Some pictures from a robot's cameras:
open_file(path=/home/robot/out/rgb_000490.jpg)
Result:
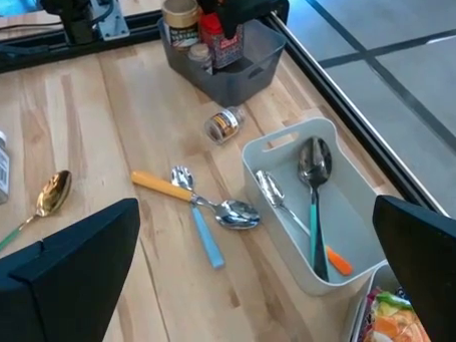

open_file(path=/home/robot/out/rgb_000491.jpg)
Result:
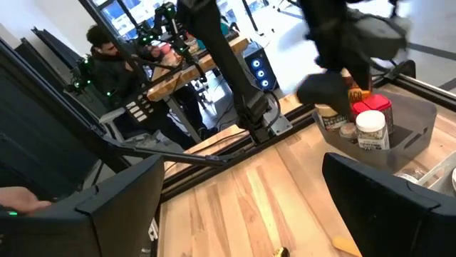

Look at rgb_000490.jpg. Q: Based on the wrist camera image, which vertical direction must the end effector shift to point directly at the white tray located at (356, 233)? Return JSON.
{"estimate": "down"}
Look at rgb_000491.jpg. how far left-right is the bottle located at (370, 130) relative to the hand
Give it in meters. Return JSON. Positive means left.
{"left_m": -0.244}
